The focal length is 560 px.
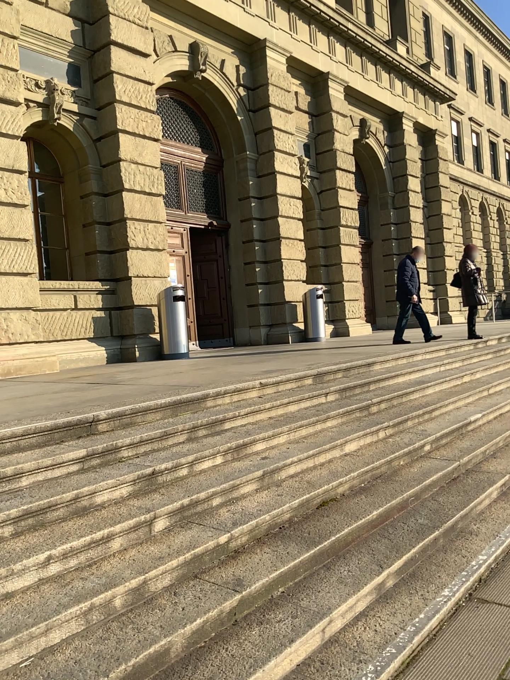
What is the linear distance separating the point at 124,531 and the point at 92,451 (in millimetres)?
733

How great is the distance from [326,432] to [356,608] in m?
1.97

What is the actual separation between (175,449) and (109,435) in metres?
0.45

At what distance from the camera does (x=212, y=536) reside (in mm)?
3016

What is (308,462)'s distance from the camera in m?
4.11

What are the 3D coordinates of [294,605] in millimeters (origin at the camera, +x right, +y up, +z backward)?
(195, -1299, -2682)

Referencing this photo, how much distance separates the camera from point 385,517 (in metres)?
3.60

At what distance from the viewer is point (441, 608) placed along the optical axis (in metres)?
2.87

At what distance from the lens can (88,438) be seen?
3.63m

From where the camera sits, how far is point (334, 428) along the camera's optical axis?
15.9 ft

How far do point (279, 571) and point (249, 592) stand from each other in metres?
0.22

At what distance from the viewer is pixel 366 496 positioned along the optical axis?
376cm

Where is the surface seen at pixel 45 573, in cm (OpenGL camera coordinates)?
(-92, -106, -248)

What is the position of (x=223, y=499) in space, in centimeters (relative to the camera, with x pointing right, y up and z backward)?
(-18, -100, -339)

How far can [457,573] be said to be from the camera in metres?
3.14

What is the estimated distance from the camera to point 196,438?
408cm

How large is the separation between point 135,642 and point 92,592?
33 cm
